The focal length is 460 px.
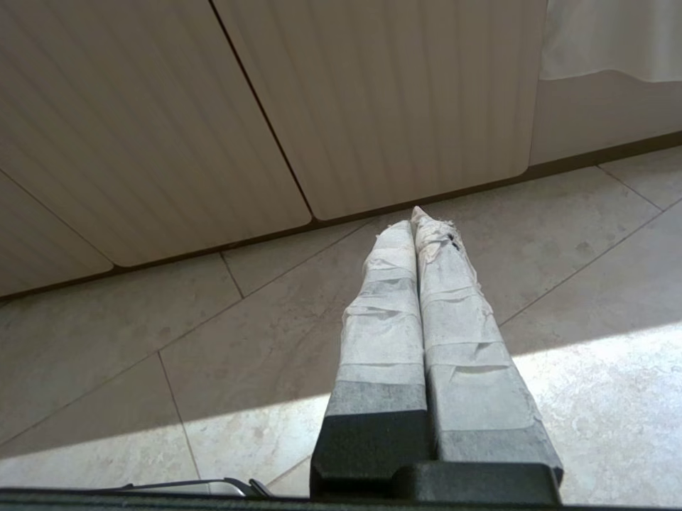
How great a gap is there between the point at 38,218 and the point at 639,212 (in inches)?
41.88

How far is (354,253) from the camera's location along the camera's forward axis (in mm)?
898

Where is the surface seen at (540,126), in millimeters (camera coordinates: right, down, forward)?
(346, -224, 763)

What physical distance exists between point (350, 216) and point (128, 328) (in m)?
0.494

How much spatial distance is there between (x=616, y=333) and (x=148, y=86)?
2.535 ft

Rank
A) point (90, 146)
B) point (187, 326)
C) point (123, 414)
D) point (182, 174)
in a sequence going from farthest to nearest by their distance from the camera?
point (187, 326) > point (123, 414) > point (182, 174) > point (90, 146)

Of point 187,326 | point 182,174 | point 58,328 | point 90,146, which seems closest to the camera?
point 90,146

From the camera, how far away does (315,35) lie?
0.597 m

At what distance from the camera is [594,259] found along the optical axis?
2.468 feet

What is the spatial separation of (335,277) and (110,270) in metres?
0.474

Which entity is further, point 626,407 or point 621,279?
point 621,279

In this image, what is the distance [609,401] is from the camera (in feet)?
2.052

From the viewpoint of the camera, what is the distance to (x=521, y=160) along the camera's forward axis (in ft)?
2.638

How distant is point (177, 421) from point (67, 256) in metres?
0.396

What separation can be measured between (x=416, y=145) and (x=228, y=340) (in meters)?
0.487

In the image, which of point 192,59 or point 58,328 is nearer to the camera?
point 192,59

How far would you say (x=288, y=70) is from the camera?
635 mm

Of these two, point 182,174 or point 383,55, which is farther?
point 182,174

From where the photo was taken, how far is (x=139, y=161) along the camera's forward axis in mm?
746

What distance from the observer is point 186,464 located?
74.9cm

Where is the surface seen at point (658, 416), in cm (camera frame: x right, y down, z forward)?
(44.3, 22.5, 59.7)

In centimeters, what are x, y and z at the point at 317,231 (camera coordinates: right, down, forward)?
(-4.6, -5.2, 95.4)

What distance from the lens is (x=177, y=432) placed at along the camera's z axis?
78.5 cm
